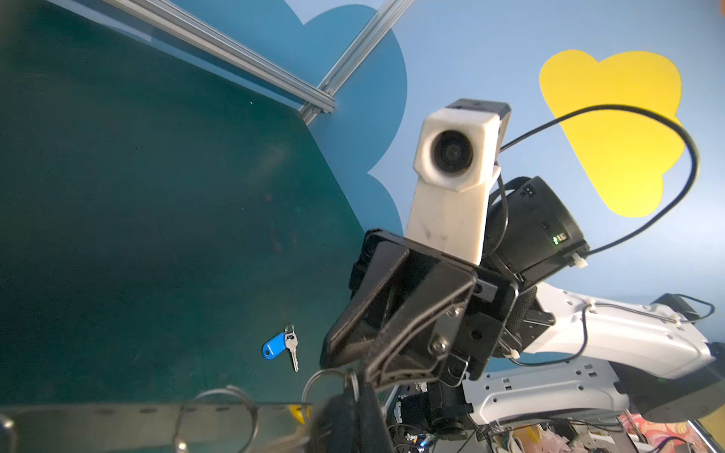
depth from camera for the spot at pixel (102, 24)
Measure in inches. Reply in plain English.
The spot at pixel (102, 24) sits 14.9 in from the camera.
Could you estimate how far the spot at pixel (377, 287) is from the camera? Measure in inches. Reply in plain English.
The distance from the camera to the spot at pixel (377, 287) is 5.3 in.
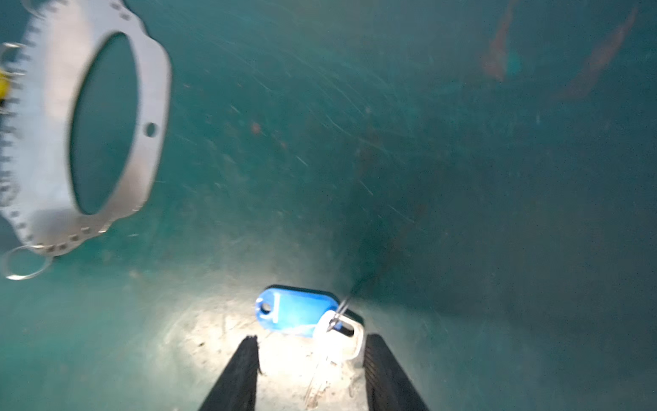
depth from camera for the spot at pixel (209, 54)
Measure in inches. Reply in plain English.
The spot at pixel (209, 54) sits 6.7 in from the camera.
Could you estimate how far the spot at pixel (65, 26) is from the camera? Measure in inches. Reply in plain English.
The distance from the camera to the spot at pixel (65, 26) is 7.0 in.
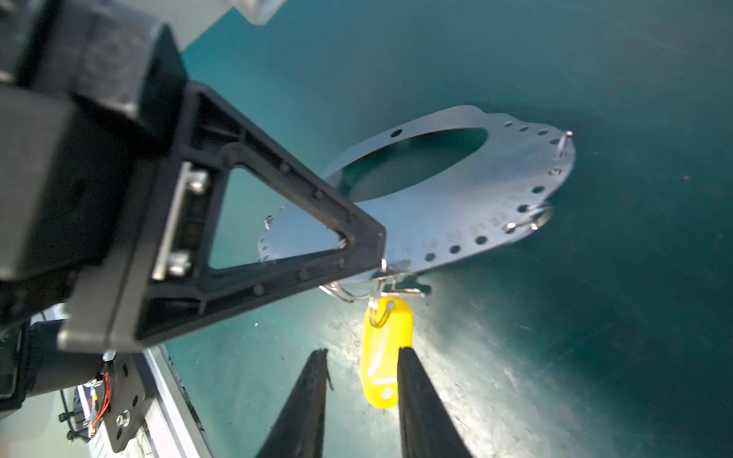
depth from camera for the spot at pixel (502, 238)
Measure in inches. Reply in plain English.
The spot at pixel (502, 238) sits 4.4 in from the camera.
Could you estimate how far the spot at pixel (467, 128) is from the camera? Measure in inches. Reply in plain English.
The distance from the camera to the spot at pixel (467, 128) is 6.9 in.
